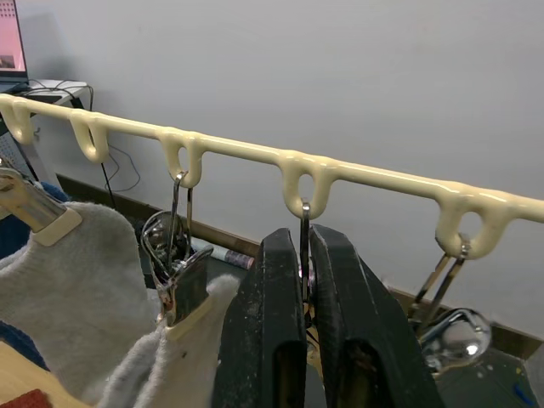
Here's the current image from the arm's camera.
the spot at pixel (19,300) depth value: 15.7 cm
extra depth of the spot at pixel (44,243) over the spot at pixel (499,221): 5.7 cm
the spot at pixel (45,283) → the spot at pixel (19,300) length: 1.5 cm
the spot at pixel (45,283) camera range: 15.7 cm
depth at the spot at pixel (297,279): 7.2 cm
